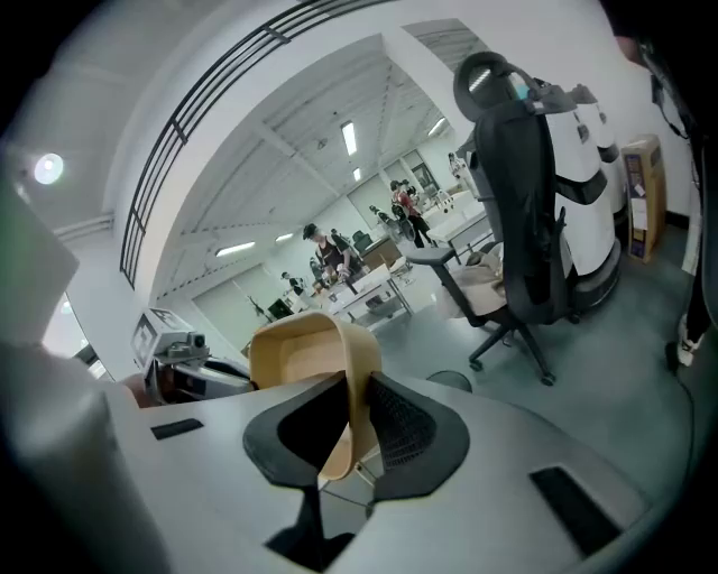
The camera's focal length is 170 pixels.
> Tell me if pixel 359,296 is beyond 10 feet from the camera. Write 1 for yes and 0 for no.
0
> From the camera's point of view, is pixel 213,298 or the container wall at 314,352 farther away?
pixel 213,298
> Work out how far pixel 315,135 is from the camera's viewpoint. Answer in feet. Roughly is fine.
7 feet
